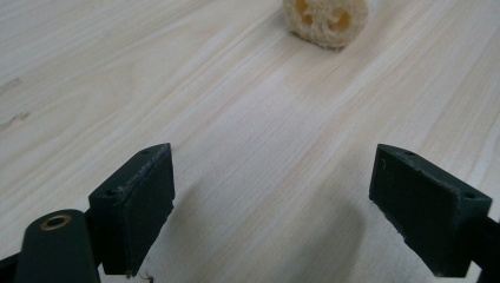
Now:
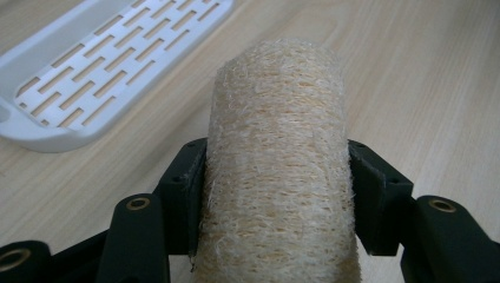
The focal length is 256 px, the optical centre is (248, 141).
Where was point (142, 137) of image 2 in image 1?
out of view
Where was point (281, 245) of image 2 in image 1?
out of view
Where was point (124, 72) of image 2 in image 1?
out of view
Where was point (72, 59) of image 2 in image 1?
out of view
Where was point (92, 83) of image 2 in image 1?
out of view
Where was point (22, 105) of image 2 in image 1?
out of view
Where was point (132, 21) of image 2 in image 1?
out of view
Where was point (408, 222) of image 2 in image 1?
on the gripper
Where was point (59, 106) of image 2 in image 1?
out of view
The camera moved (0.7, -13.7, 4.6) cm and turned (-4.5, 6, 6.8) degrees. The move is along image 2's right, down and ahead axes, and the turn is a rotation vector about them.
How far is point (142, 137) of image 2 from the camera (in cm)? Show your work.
Match in image 1: out of view, so can't triangulate
Estimated depth ≈ 13.4 cm
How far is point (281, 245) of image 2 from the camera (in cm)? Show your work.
Match in image 1: out of view, so can't triangulate
Estimated depth ≈ 5.3 cm
